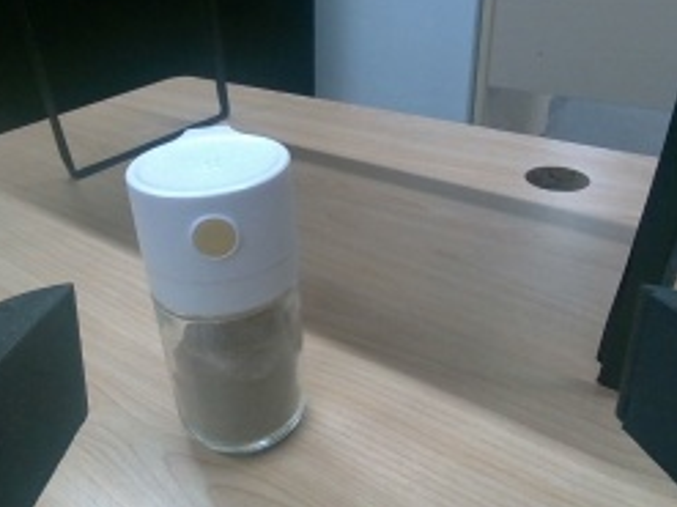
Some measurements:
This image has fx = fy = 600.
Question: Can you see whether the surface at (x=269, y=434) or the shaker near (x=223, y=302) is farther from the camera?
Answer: The surface at (x=269, y=434) sits farther back.

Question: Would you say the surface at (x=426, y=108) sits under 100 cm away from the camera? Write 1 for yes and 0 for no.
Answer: 0

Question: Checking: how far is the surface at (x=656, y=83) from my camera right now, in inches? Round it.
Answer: It's roughly 61 in from the lens.

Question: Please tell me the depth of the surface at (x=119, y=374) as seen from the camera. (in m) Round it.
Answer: It's about 0.38 m away.

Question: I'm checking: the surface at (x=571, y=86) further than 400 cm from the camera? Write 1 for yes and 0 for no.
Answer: 0

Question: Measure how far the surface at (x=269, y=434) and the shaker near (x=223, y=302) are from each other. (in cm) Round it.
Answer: Best guess: 9 cm.

